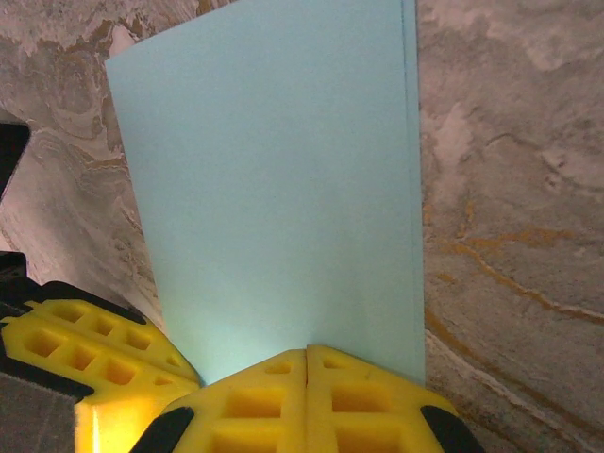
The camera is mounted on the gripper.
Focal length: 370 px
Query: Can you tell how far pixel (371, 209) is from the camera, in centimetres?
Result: Approx. 7.4 centimetres
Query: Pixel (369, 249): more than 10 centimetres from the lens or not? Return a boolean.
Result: False
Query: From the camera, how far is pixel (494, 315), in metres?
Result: Approx. 0.064 metres
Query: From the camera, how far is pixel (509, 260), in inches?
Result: Approx. 2.4 inches
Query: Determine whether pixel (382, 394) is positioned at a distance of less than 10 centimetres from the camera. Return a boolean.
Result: True
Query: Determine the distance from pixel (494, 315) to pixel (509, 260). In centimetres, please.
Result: Approx. 1.1 centimetres
